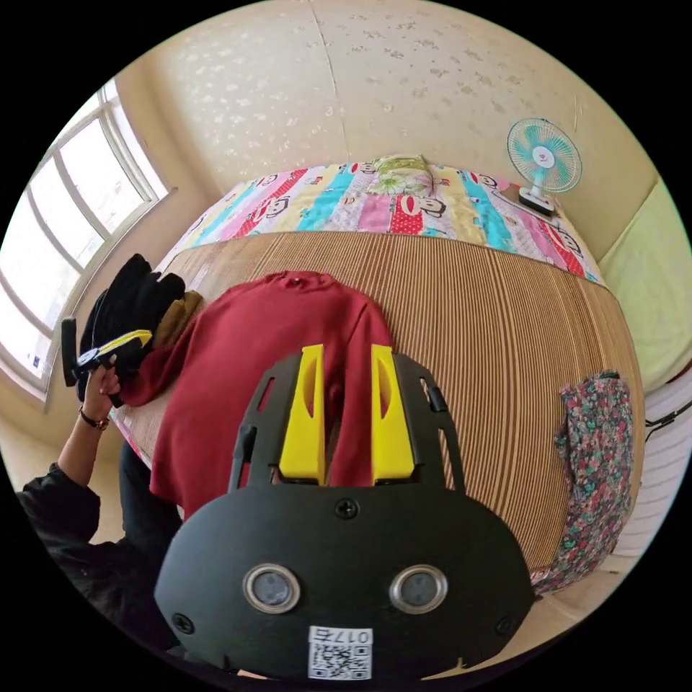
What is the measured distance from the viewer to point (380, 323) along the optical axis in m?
0.39

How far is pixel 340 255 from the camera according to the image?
1.738ft

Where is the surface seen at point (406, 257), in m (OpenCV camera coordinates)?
(0.154, -0.255, 0.495)

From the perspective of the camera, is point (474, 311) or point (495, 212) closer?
point (474, 311)

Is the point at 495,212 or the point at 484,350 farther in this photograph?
the point at 495,212

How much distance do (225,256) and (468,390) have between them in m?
0.85

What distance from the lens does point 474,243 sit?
1.622ft

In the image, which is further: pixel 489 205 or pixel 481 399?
pixel 489 205

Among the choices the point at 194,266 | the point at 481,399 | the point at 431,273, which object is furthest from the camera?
the point at 194,266

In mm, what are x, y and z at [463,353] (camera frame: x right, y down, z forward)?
(228, -1, 364)

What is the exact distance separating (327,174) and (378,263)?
83.0 centimetres

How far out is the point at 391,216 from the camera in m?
0.60

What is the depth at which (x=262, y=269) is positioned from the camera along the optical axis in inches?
21.67

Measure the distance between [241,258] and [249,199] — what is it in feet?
2.01

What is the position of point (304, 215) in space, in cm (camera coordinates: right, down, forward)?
(-16.5, -52.1, 66.0)

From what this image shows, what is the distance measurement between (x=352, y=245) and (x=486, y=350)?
0.45 m

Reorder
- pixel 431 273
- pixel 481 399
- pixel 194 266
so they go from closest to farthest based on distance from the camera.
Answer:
pixel 481 399
pixel 431 273
pixel 194 266

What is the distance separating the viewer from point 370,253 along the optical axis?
51.7 centimetres

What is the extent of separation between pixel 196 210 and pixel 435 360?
6.412 ft

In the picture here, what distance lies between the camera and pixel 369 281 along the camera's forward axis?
18.59 inches

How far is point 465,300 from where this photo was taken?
1.361 ft

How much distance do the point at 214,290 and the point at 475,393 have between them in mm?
755

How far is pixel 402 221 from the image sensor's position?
576 mm
